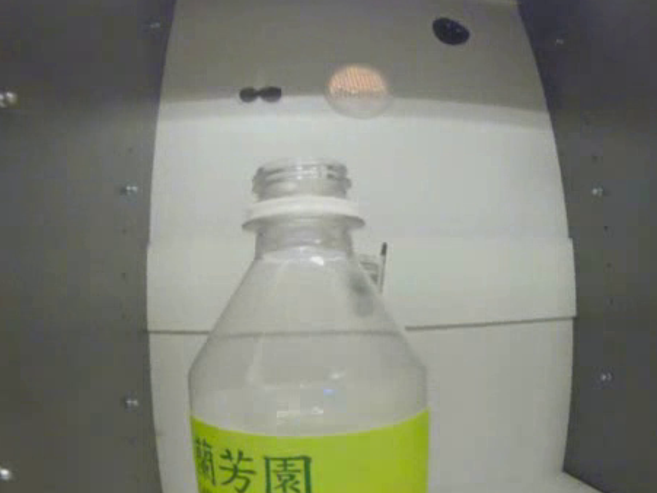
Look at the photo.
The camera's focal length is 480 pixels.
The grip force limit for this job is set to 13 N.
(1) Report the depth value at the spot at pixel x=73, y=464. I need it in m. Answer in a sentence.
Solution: The photo places the spot at pixel x=73, y=464 at a depth of 0.210 metres.
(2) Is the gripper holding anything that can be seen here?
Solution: Nothing that can be seen
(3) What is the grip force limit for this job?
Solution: 13 N
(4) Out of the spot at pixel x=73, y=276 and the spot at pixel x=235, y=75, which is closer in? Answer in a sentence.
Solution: Of the spot at pixel x=235, y=75 and the spot at pixel x=73, y=276, the one nearer the lens is the spot at pixel x=73, y=276.
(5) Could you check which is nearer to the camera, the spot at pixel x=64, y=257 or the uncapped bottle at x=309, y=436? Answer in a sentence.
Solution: Comparing the spot at pixel x=64, y=257 with the uncapped bottle at x=309, y=436, the nearer to the camera is the uncapped bottle at x=309, y=436.
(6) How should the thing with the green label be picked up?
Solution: Grip it gently around the body and keep it upright so it doesn't get squashed or spill.
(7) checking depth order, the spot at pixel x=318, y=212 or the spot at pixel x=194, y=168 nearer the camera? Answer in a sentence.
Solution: Measured from the camera, the closer of the spot at pixel x=318, y=212 and the spot at pixel x=194, y=168 is the spot at pixel x=318, y=212.
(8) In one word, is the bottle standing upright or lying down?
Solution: Upright
